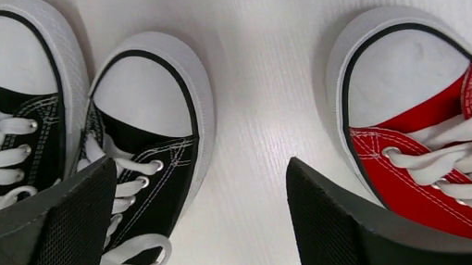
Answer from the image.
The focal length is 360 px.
[request] Figure out the distance from the fingertips to the red sneaker. Answer in millimetres. Roughly is fine.
[reply] 122
